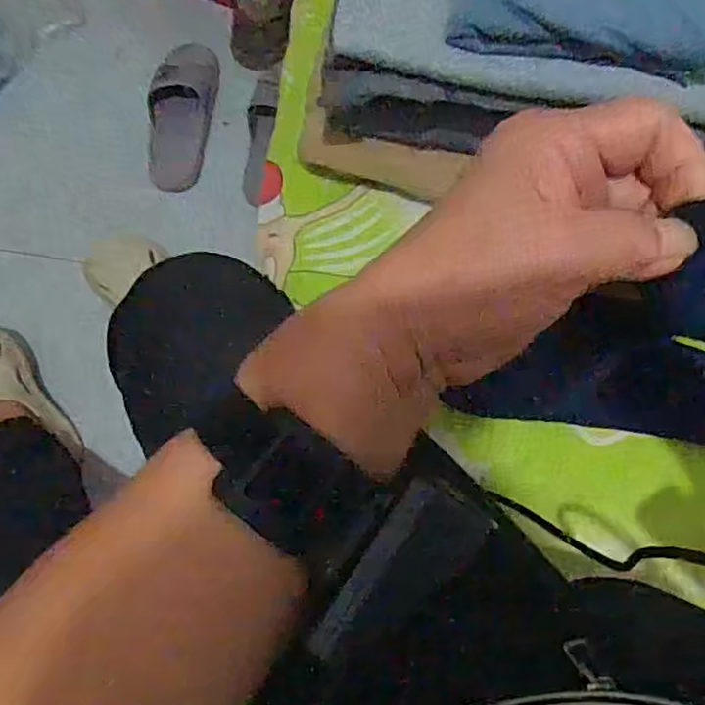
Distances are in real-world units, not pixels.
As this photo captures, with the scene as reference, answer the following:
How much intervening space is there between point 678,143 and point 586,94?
203mm

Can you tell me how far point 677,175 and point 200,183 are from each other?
38.28 inches

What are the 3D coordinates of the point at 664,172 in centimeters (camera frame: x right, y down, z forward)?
(10.1, -5.8, 21.3)

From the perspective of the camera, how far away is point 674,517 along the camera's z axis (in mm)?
453

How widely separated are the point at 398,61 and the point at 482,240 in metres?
0.256

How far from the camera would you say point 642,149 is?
207mm

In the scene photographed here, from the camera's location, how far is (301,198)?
53.8 cm

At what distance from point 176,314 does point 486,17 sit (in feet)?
0.905

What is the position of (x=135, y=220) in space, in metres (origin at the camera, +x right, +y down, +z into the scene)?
(-0.341, -0.207, 1.031)

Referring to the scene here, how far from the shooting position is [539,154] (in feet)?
0.669

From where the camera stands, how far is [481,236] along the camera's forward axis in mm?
198

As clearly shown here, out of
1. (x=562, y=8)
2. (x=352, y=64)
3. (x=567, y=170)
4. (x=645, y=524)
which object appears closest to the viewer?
(x=567, y=170)

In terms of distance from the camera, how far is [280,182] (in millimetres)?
546

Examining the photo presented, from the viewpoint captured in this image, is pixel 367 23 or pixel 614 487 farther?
pixel 614 487

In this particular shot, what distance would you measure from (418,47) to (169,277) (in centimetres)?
22.6

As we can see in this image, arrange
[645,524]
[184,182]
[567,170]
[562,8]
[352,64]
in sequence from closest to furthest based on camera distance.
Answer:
[567,170] → [562,8] → [352,64] → [645,524] → [184,182]

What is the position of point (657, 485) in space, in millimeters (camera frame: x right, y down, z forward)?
(214, 93, 459)

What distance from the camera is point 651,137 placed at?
8.10 inches

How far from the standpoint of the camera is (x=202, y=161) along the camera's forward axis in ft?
3.593

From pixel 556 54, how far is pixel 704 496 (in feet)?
1.018

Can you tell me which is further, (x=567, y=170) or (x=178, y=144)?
(x=178, y=144)

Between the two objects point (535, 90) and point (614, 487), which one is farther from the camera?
point (614, 487)

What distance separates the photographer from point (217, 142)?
111.0cm
